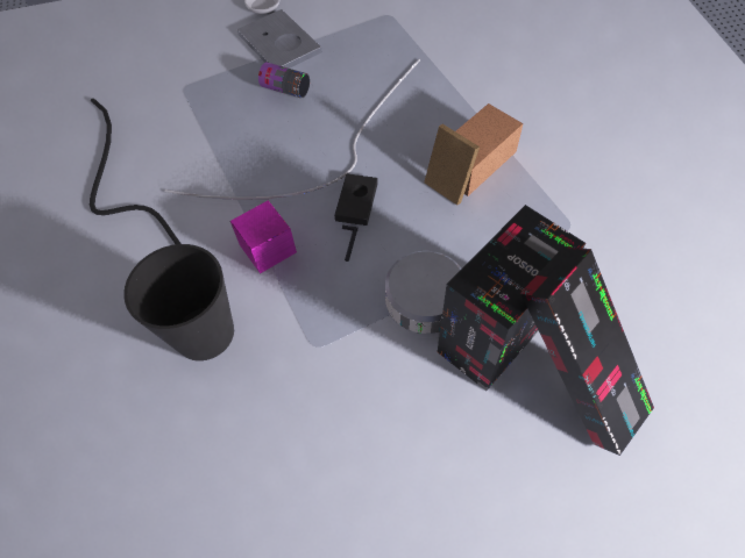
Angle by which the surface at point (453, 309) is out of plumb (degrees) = 0
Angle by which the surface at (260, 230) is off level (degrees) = 0
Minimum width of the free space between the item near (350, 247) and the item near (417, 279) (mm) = 54
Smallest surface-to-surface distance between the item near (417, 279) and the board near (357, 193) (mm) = 75
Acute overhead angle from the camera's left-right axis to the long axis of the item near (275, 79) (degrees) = 24
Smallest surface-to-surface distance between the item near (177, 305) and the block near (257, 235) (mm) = 50
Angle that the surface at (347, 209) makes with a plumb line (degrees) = 89
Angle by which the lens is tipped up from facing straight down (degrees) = 31
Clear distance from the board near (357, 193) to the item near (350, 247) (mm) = 6
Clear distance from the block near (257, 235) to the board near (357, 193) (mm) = 59
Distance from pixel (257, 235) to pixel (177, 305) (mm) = 110
